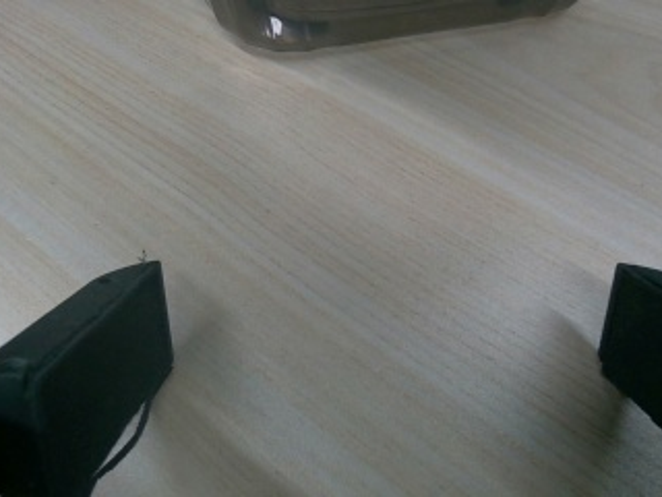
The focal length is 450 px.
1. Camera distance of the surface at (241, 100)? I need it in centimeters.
about 13.2 cm
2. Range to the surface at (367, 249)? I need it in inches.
about 4.3 in
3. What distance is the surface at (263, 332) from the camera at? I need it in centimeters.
about 10.1 cm
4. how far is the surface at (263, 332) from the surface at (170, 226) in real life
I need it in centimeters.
about 3.7 cm
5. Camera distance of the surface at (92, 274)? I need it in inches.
about 4.3 in
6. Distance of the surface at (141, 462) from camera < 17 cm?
yes
